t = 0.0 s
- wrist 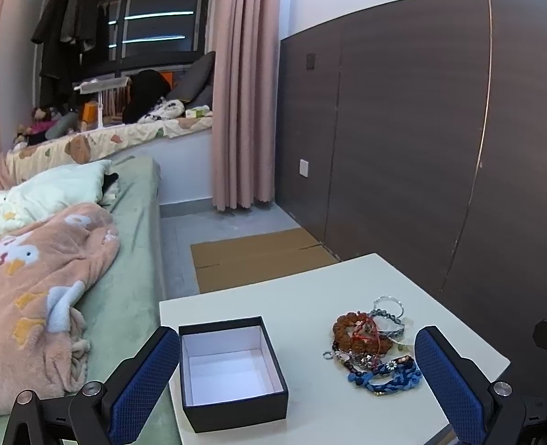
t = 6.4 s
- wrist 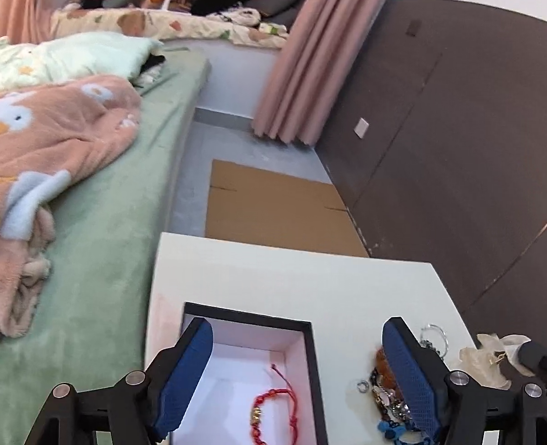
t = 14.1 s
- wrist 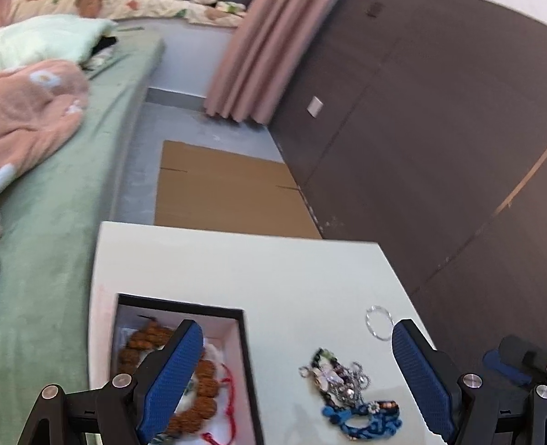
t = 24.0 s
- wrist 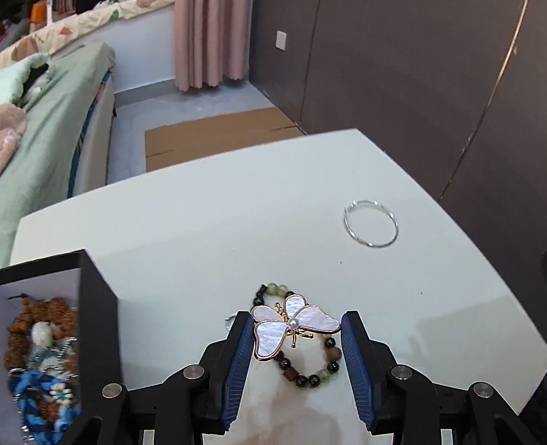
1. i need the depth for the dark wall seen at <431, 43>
Roughly 0.491 meters
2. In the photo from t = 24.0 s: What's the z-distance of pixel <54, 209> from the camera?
Roughly 0.235 meters
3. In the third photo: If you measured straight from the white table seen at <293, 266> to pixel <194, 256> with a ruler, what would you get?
Roughly 0.129 meters
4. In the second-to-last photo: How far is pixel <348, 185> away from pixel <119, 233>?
Roughly 0.937 meters
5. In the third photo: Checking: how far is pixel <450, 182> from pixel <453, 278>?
Roughly 0.276 meters
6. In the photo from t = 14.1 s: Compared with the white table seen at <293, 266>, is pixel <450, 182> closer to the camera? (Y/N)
N
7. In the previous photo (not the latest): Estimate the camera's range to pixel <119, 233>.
Roughly 0.285 meters
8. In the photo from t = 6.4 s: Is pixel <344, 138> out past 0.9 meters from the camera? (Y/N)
Y
